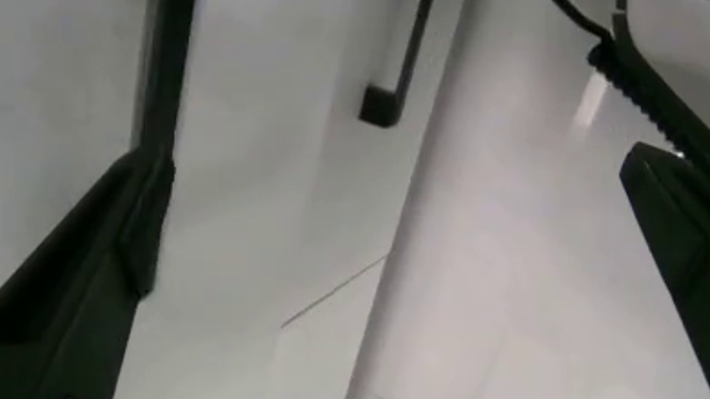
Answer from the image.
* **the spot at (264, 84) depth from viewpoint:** 23 cm.
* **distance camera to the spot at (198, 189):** 22 cm.
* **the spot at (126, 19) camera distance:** 17 cm.
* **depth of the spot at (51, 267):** 9 cm.
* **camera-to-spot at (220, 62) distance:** 20 cm.
